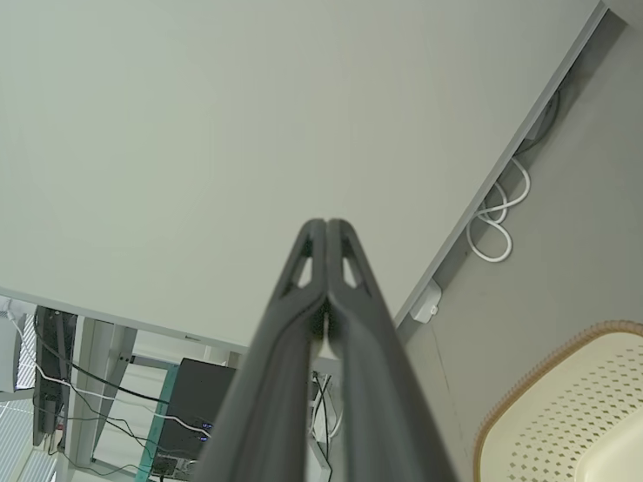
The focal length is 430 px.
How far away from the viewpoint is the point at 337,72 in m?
0.662

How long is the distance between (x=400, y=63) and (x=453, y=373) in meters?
0.603

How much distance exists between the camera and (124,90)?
660 mm

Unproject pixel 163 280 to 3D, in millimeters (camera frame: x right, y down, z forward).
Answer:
(-328, 81, 891)

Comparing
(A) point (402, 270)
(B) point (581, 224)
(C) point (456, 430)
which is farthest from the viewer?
(A) point (402, 270)

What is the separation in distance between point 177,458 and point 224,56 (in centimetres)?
166.9

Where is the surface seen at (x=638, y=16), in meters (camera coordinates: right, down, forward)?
(0.253, -0.179, 0.313)

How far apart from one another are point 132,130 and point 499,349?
737 mm

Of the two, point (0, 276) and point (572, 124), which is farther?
point (0, 276)

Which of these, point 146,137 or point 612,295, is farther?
point 146,137

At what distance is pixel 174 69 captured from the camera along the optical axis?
64.7cm

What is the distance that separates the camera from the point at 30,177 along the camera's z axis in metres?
0.737

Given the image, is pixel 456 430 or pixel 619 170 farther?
pixel 456 430

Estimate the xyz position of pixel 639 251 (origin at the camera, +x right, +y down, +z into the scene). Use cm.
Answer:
(42.4, 1.5, 55.1)

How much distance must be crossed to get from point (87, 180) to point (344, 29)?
0.514 meters

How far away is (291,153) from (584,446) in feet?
1.956

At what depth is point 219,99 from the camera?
2.225ft

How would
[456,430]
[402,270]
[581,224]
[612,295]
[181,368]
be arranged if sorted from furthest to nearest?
[181,368] → [402,270] → [456,430] → [581,224] → [612,295]

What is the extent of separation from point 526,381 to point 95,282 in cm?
80.8

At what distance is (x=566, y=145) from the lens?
72.2cm

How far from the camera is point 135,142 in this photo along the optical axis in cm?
71.1

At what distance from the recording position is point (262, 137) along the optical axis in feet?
2.361

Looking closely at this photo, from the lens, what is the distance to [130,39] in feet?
2.025
